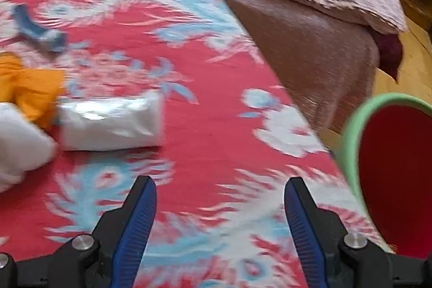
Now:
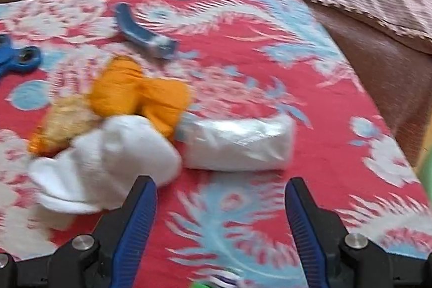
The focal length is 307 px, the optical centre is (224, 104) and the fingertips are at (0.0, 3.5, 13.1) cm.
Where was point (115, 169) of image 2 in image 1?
out of view
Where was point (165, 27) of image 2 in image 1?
[61, 22]
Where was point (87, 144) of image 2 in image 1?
out of view
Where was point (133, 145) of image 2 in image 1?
out of view
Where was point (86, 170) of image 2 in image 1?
out of view
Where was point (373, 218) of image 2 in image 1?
[265, 191]
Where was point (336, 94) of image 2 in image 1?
[229, 68]
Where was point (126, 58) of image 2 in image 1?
[8, 54]
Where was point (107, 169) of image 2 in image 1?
out of view
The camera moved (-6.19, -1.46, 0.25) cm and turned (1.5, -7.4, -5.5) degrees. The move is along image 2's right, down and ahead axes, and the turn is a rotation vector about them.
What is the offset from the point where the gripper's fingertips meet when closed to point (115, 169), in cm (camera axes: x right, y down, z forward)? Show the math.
In image 1: out of view, so can't triangulate
Estimated depth: about 14.6 cm
Right of the camera: about -5.6 cm
Down from the camera: about 3.3 cm
Offset = (right, down, depth) - fingertips = (-5.6, 3.3, 14.6) - (0.0, 3.5, 13.1) = (-5.6, -0.2, 1.5) cm
Would closing now pinch that exact spot? no
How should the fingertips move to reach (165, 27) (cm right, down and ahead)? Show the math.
In image 1: (61, 22)
Lens distortion: too large to triangulate
Estimated depth: about 29.1 cm
Right of the camera: about -5.8 cm
Down from the camera: about -7.6 cm
Offset = (right, down, depth) - fingertips = (-5.8, -7.6, 29.1) - (0.0, 3.5, 13.1) = (-5.8, -11.1, 16.0) cm
Would closing now pinch that exact spot? no
